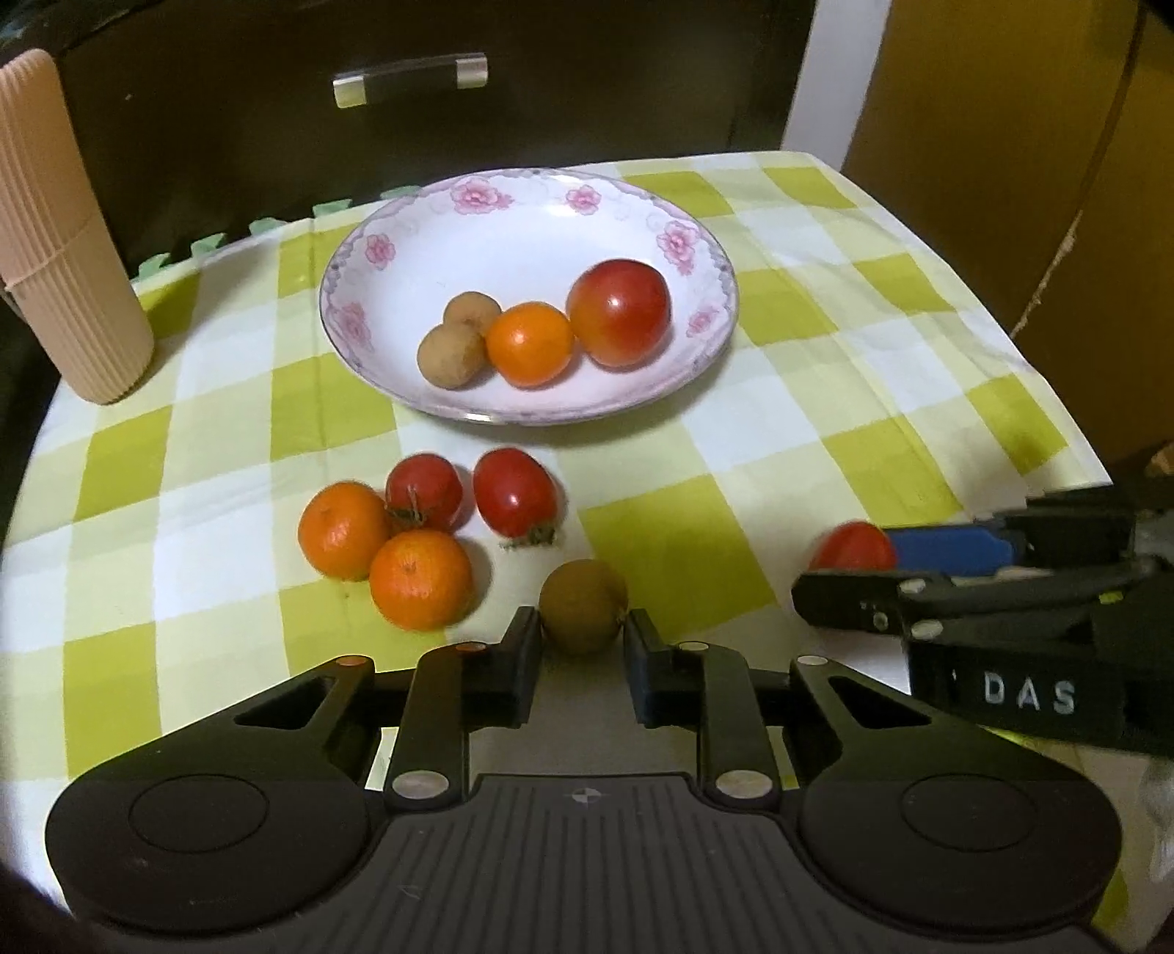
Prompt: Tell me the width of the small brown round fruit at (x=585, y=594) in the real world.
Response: approx. 24 mm

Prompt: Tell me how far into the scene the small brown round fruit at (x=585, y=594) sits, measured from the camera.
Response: approx. 147 mm

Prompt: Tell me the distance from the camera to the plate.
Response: approx. 267 mm

